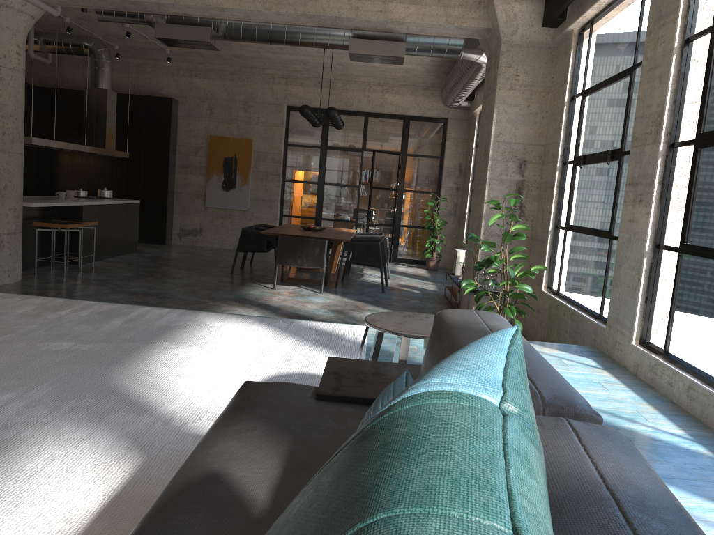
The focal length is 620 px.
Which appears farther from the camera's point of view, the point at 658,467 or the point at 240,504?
the point at 658,467

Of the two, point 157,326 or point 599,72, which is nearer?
point 157,326

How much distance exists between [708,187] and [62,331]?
3.77 meters

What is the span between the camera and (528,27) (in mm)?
6398

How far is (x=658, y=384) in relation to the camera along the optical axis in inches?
140

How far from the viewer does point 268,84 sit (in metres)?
12.8

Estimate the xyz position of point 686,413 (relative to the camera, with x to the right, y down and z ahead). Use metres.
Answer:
(1.70, 0.75, 3.19)

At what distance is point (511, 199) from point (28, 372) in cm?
422

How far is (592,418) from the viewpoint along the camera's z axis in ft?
3.24

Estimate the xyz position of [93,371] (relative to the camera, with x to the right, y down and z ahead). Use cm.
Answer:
(-129, 51, 303)

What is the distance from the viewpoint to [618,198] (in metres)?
4.61

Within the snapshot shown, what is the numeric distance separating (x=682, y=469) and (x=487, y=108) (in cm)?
523

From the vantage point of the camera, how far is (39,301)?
4463mm

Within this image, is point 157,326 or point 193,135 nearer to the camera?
point 157,326

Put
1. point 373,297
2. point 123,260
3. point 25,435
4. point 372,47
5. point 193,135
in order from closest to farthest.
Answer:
point 25,435, point 372,47, point 373,297, point 123,260, point 193,135

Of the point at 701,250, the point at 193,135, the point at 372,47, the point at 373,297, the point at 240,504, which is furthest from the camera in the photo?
the point at 193,135

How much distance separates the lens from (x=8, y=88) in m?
7.08

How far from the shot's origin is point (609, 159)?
481cm

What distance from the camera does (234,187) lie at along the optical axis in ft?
42.9

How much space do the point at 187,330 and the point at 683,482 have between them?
2904mm

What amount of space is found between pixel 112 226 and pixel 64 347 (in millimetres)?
7362

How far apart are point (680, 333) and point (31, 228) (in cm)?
805

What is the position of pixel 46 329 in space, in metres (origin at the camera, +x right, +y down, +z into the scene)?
(-1.87, 0.37, 3.72)
